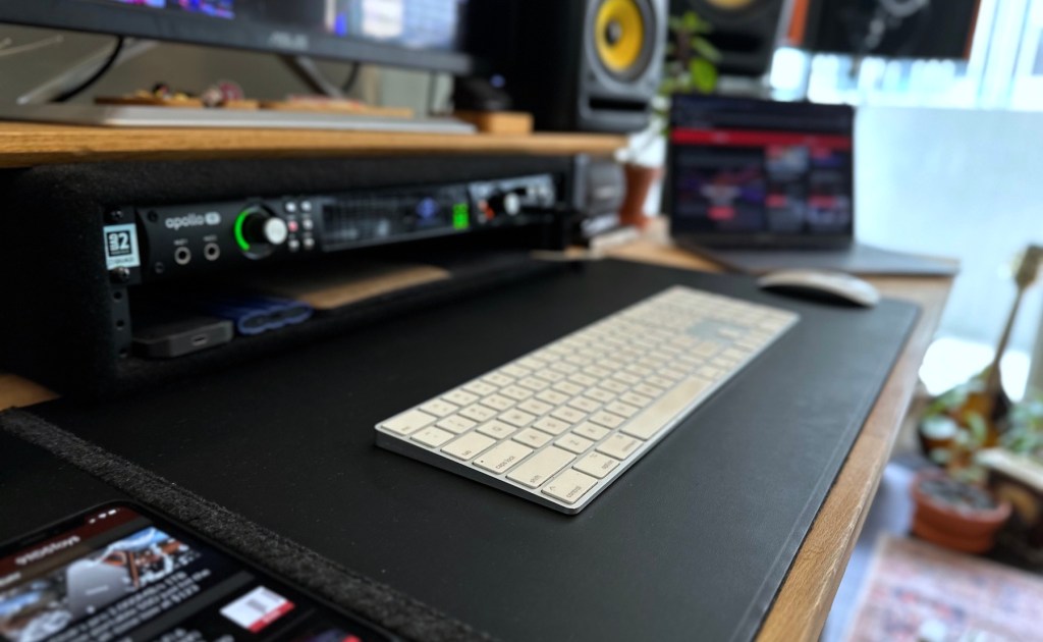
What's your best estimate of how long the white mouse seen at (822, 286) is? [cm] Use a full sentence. From one end to the other, the white mouse seen at (822, 286) is roughly 11.3 centimetres.
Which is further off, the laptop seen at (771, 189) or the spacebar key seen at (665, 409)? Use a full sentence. Ranking the laptop seen at (771, 189) and the spacebar key seen at (665, 409) by depth, the farther comes out as the laptop.
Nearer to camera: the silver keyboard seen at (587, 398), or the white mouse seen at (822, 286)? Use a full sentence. Of the silver keyboard seen at (587, 398) and the white mouse seen at (822, 286), the lower depth value goes to the silver keyboard.
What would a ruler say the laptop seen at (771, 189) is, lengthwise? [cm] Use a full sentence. The span of the laptop seen at (771, 189) along its longest direction is 38.1 centimetres.
